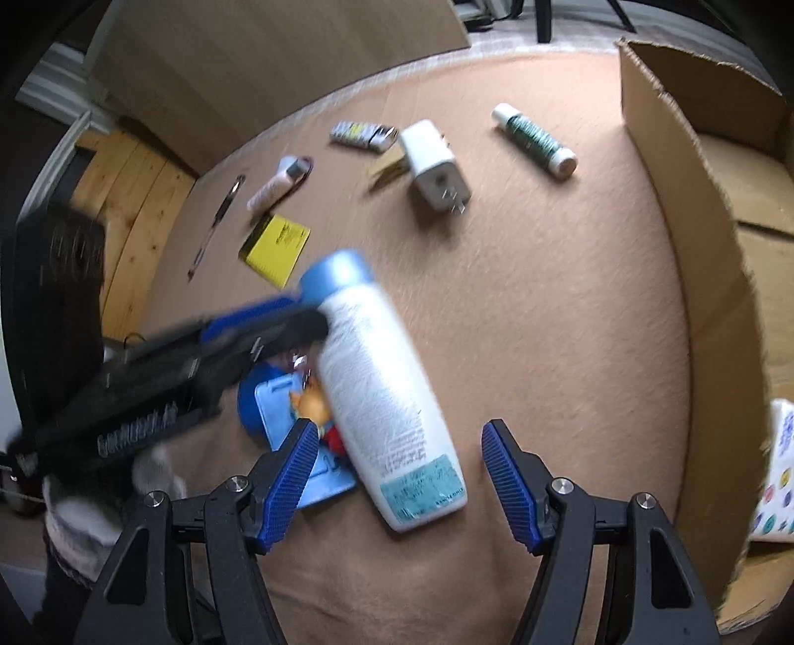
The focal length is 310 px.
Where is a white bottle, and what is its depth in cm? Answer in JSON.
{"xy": [384, 397], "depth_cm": 12.8}
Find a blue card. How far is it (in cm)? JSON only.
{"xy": [326, 481], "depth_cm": 15.1}
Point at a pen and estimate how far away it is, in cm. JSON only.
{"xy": [218, 218], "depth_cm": 32.0}
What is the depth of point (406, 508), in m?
0.118
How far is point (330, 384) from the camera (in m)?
0.141
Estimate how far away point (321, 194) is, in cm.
22.6
